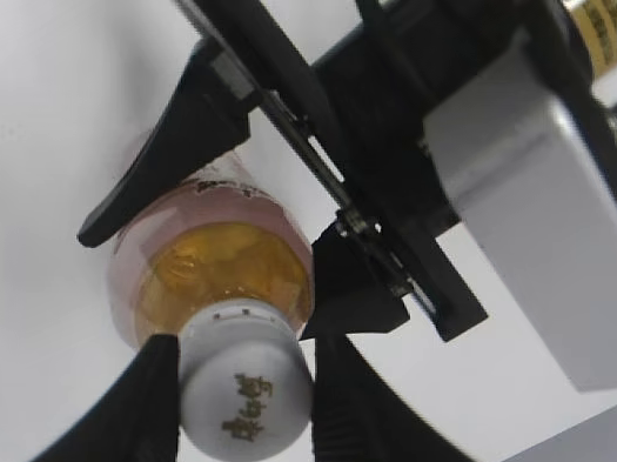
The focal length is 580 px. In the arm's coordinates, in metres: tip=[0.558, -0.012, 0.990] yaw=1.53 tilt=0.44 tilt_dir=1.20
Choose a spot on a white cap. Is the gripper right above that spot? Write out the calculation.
White cap: pixel (245, 373)
Where the gripper would land: (248, 382)
Offset right in the picture ≈ -0.004 m
Offset up in the picture ≈ 0.011 m
Picture right, in the arm's axes = (cos(yaw), sin(yaw)) = (cos(1.53), sin(1.53)) = (0.041, 0.999)
Picture up, in the arm's axes = (-sin(yaw), cos(yaw)) = (-0.999, 0.041)
Move = offset right × picture right + offset up × picture up = -0.004 × (0.041, 0.999) + 0.011 × (-0.999, 0.041) = (-0.011, -0.004) m
New position = tip + move = (0.558, -0.012) + (-0.011, -0.004) = (0.547, -0.016) m
Distance to move = √((-0.011)² + (-0.004)²) = 0.012 m
Lined up (within 0.02 m)? 0.012 < 0.02, so yes
